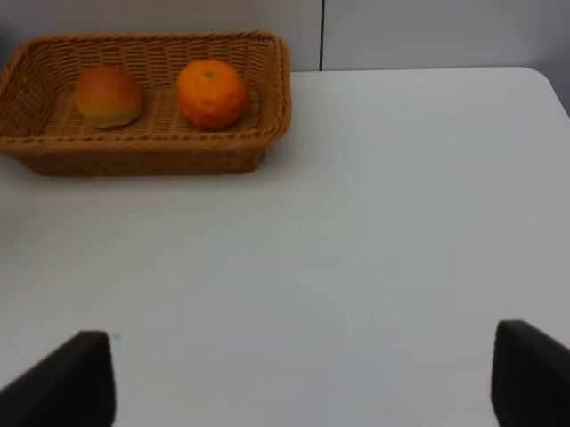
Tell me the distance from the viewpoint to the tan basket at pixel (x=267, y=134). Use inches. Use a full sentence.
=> Seen from the camera, the tan basket at pixel (x=267, y=134) lies at a depth of 18.9 inches.
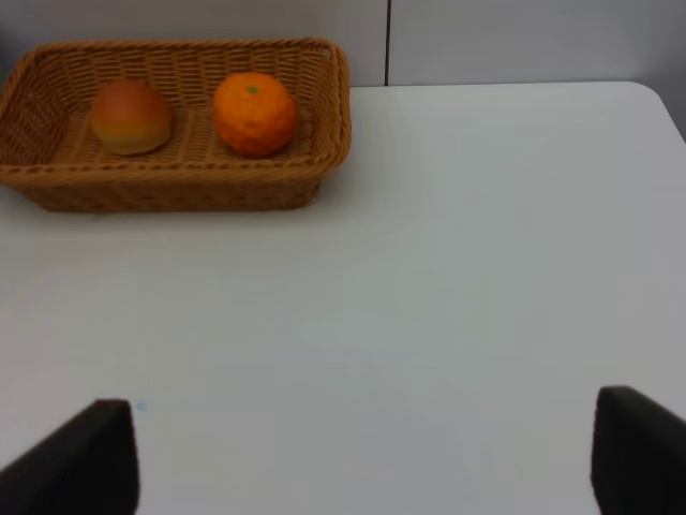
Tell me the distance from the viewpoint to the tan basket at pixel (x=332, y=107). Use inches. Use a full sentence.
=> Seen from the camera, the tan basket at pixel (x=332, y=107) lies at a depth of 21.5 inches.
